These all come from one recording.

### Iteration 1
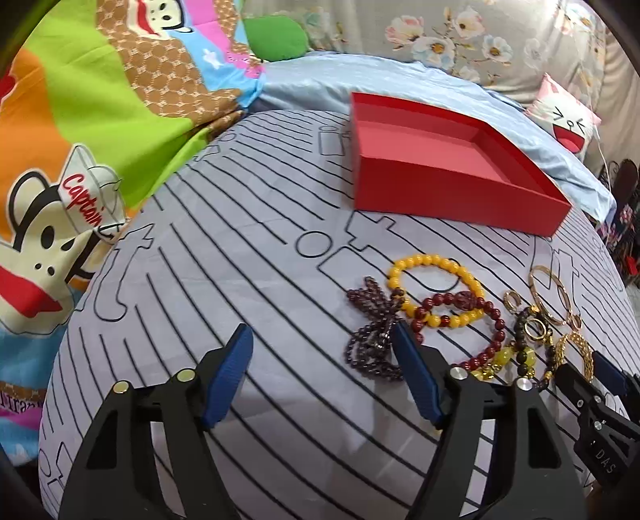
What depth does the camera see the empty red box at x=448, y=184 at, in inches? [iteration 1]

Roughly 6.6 in.


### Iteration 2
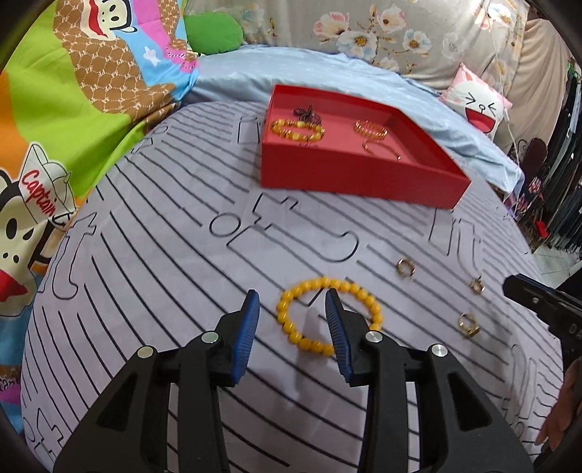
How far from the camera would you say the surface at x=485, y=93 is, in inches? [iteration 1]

Roughly 29.9 in.


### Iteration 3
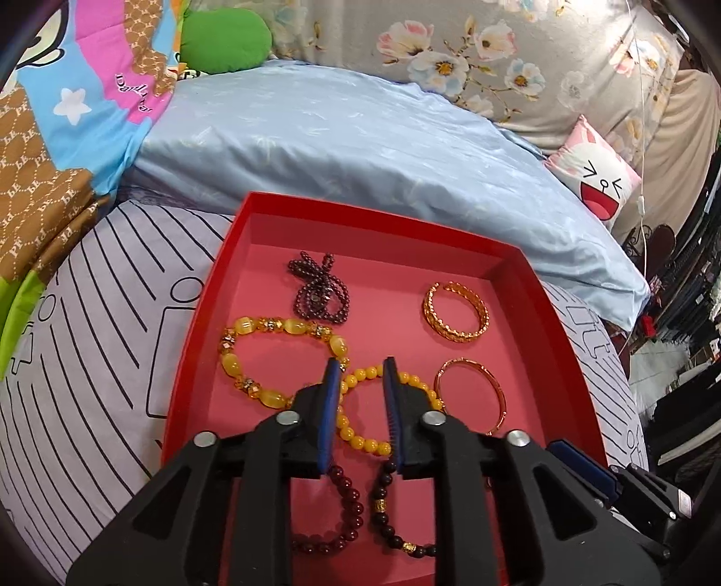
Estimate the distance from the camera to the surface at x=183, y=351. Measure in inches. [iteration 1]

Roughly 4.6 in.

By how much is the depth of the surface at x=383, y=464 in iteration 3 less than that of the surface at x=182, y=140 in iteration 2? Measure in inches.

5.0 in.

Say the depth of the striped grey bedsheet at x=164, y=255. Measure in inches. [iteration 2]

Roughly 5.9 in.

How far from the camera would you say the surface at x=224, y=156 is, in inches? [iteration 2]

Roughly 9.4 in.

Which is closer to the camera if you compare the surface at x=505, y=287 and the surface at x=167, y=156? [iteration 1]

The surface at x=505, y=287.

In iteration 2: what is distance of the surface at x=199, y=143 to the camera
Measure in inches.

Roughly 10.0 in.

